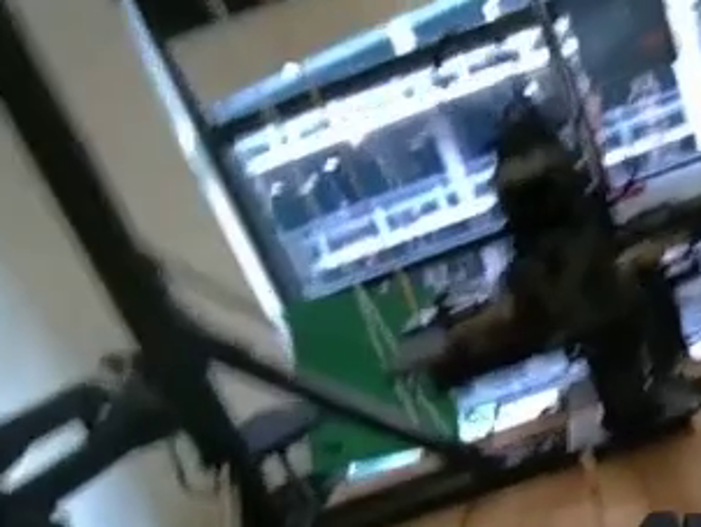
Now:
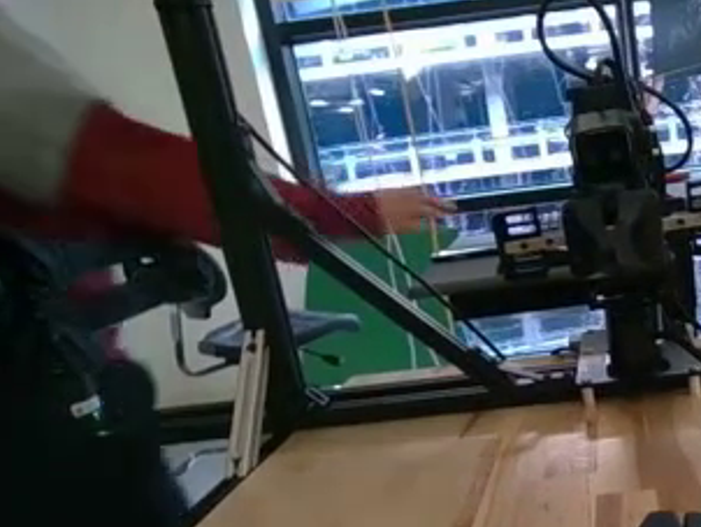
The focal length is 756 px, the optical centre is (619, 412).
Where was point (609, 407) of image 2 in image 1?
[610, 466]
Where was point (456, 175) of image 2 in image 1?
[425, 227]
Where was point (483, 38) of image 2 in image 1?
[421, 87]
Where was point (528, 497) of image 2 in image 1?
out of view
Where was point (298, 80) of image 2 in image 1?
[246, 176]
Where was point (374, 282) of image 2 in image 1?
[332, 388]
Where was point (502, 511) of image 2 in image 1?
out of view
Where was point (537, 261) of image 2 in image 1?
[489, 337]
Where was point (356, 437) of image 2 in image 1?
out of view
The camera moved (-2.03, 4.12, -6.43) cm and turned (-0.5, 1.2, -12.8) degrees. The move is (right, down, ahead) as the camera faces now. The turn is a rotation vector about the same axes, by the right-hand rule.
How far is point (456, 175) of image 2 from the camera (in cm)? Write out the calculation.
In image 1: (425, 227)
Lens distortion: small
Corrected for the turn = (425, 227) rotated by (0.5, -1.2, 12.8) degrees = (455, 179)
Disparity in y = 179 − 175 = 4 px, too small to triangulate
Estimated depth ≈ 319.2 cm
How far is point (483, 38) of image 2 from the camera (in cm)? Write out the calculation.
In image 1: (421, 87)
Lens distortion: small
Corrected for the turn = (421, 87) rotated by (0.5, -1.2, 12.8) degrees = (482, 40)
Disparity in y = 40 − 38 = 2 px, too small to triangulate
Estimated depth ≈ 302.1 cm
